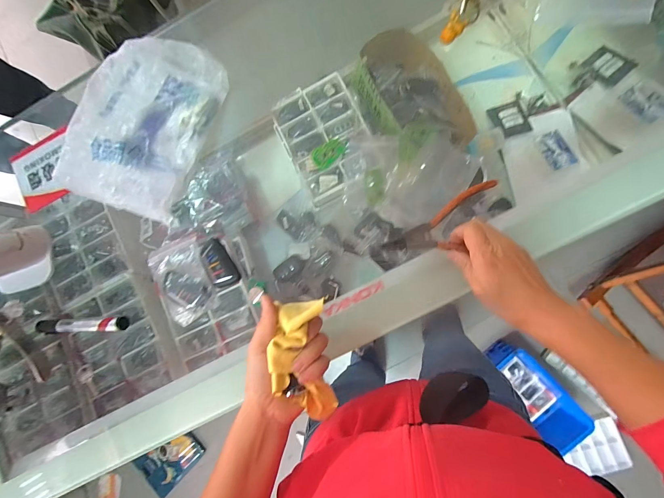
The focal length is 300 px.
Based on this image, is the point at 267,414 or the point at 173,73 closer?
the point at 267,414

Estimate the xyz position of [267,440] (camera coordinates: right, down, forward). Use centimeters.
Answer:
(-5.9, 17.5, 27.2)

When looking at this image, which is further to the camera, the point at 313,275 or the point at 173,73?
the point at 313,275

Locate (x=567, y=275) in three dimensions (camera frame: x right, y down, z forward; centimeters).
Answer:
(84.8, 9.4, 107.2)

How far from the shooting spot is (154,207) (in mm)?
382

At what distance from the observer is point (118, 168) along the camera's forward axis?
0.36 m

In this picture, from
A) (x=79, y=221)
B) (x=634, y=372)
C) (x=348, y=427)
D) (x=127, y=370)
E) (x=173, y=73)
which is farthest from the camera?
(x=79, y=221)

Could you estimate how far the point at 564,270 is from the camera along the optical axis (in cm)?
107.5

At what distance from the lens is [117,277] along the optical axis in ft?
1.99

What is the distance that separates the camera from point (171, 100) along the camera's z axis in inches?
15.87

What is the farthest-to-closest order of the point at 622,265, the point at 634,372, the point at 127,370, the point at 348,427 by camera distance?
the point at 622,265, the point at 127,370, the point at 348,427, the point at 634,372

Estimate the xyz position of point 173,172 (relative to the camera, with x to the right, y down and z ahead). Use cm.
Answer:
(-20.7, -10.0, 38.7)

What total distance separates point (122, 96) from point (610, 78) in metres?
0.87

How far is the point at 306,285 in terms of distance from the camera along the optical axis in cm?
65.6

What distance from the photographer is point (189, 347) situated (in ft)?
1.90

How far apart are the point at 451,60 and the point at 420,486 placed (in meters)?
0.77

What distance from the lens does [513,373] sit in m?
1.06

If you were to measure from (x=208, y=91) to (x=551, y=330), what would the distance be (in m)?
0.48

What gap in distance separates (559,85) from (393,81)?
13.76 inches

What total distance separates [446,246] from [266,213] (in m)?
0.47

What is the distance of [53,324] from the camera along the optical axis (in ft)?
1.32

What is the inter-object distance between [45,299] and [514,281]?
0.81m
